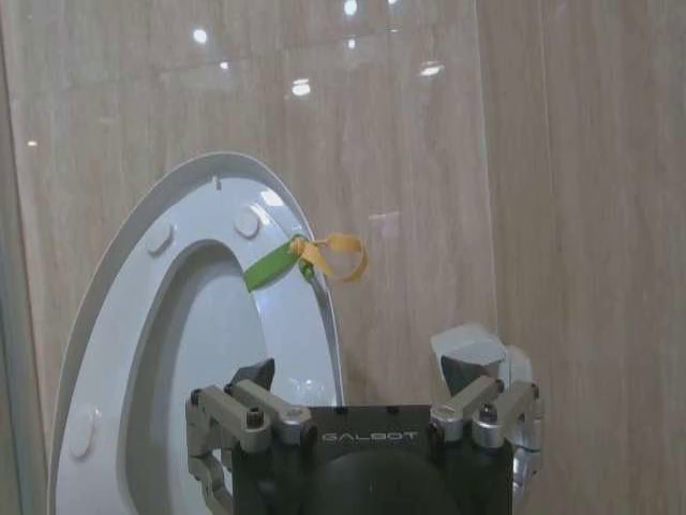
Which is nearer to the camera, would you say: the lid at <181, 268> or the spot at <491, 220>? Answer in a sentence.

Between the lid at <181, 268> and the spot at <491, 220>, the lens is nearest to the lid at <181, 268>.

Which is nearer to the camera, would you say: the spot at <123, 377> or the spot at <403, 27>? Answer in a sentence.

Between the spot at <123, 377> and the spot at <403, 27>, the lens is nearest to the spot at <123, 377>.

Which is nearer to the camera, would you say: the spot at <537, 219> or the spot at <89, 359>? Answer in a sentence.

Between the spot at <537, 219> and the spot at <89, 359>, the lens is nearest to the spot at <89, 359>.

depth of the spot at <449, 179>
Answer in a sentence.

The estimated depth of the spot at <449, 179> from the camera is 69.9 cm.

How far off is the lid at <181, 268> from the spot at <449, 179>? Answer in a sentence.

A string stretched from the spot at <449, 179> to the lid at <181, 268> would measure 50.4 cm.

distance from camera to the spot at <363, 105>? Answer in a sentence.

The picture puts the spot at <363, 105> at a depth of 72.4 cm.

How far apart, point to point, are the spot at <537, 219> and the spot at <123, 377>? Answer in a sentence.

As the crow flies, the spot at <537, 219> to the spot at <123, 377> is 63.5 cm.

